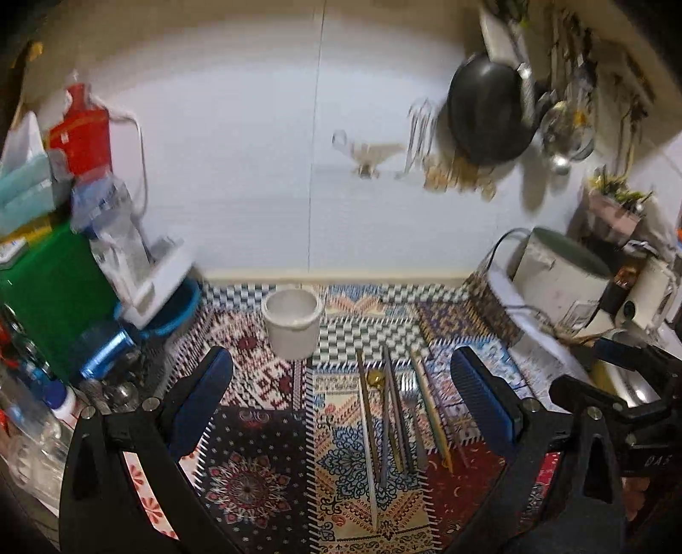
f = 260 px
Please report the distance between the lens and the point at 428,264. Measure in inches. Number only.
22.9
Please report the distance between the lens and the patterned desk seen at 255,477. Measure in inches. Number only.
9.4
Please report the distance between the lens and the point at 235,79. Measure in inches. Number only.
12.7
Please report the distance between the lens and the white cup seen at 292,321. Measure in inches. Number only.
14.1
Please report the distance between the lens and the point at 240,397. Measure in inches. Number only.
13.2
